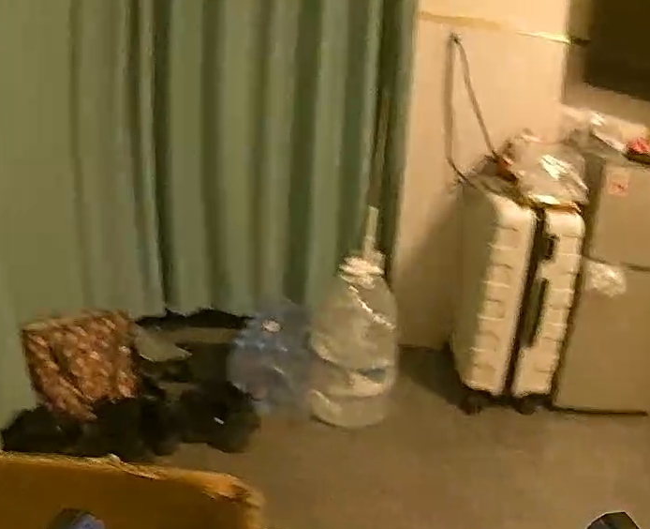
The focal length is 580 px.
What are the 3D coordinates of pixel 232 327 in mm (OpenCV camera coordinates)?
(-340, 229, 2098)

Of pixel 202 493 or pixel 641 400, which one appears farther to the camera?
pixel 641 400

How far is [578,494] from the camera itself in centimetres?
131.6

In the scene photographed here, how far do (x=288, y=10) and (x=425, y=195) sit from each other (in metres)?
0.764

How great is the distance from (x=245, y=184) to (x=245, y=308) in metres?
0.458

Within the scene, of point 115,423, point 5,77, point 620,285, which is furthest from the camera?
point 620,285

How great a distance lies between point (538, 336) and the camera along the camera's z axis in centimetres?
156.2

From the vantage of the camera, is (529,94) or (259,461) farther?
(529,94)

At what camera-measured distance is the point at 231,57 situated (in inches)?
71.34

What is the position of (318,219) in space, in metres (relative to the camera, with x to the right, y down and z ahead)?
(-0.021, -0.152, 1.965)

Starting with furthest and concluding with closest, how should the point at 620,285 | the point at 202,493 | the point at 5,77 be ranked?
the point at 620,285, the point at 5,77, the point at 202,493

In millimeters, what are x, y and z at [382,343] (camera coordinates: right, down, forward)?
(150, 205, 1487)

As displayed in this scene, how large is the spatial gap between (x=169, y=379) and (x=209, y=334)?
366 mm

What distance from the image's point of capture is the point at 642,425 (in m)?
1.603

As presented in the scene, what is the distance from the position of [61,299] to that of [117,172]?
1.553 ft

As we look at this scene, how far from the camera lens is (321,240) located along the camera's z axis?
6.534 feet

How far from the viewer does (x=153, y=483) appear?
0.301 meters

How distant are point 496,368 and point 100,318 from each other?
1.175 metres

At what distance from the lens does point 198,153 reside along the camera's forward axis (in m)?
1.935

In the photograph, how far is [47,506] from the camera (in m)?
0.312

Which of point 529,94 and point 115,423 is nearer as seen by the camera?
point 115,423

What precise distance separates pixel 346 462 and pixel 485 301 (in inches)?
22.76

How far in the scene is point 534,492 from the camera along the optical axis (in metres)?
1.331
